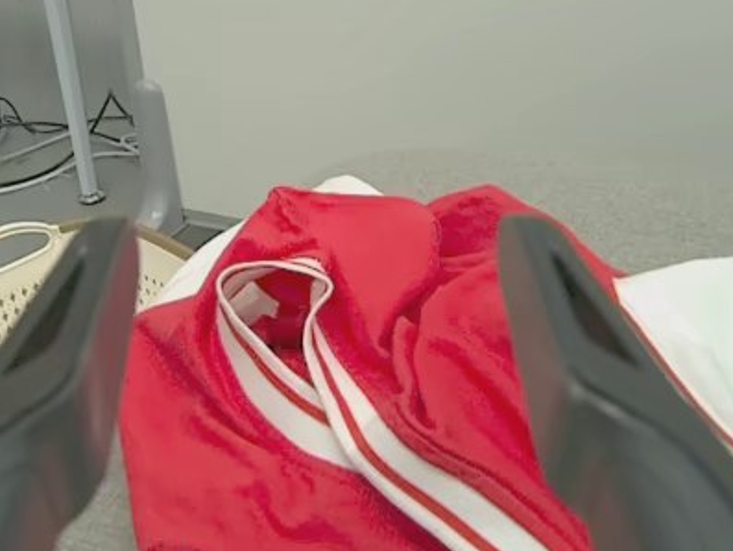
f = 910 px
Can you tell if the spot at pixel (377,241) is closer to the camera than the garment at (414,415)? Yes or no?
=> no
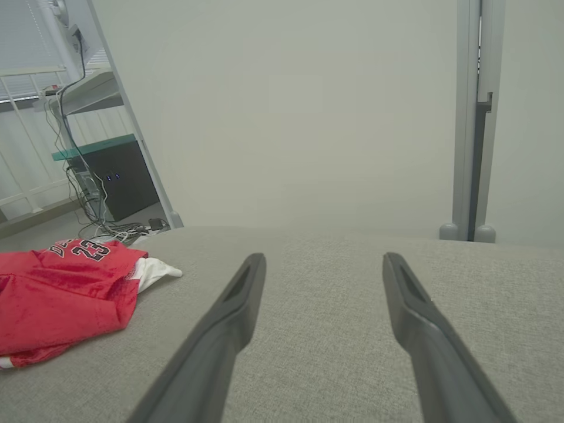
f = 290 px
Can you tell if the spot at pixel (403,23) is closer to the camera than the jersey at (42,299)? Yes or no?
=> no
